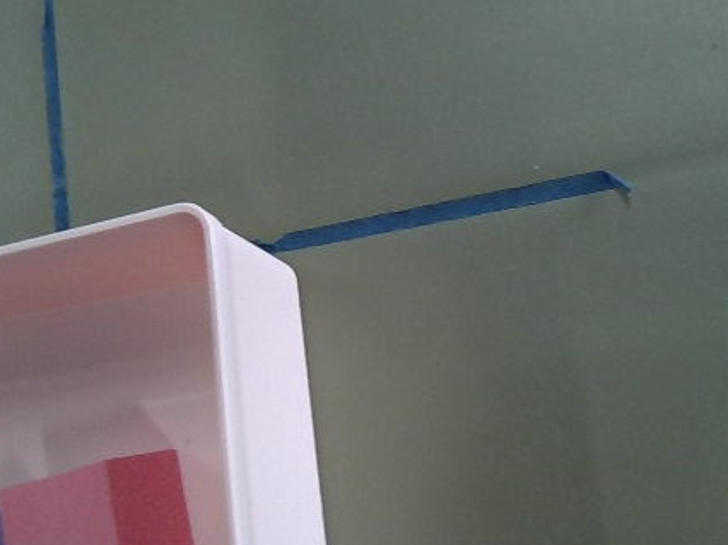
**Question:** Ranking the spot at pixel x=265, y=375 and the spot at pixel x=250, y=127 by distance from the camera, which comes out farther?
**Answer:** The spot at pixel x=250, y=127

**Question:** Ranking the spot at pixel x=255, y=106 and the spot at pixel x=692, y=465 by distance from the camera, which comes out farther?
**Answer:** The spot at pixel x=255, y=106

**Question:** Ranking the spot at pixel x=462, y=200 and the spot at pixel x=147, y=5 by distance from the camera, which comes out farther?
**Answer:** The spot at pixel x=147, y=5

**Question:** Tell me the distance from the viewpoint to the spot at pixel x=229, y=36.
**Answer:** About 45.2cm

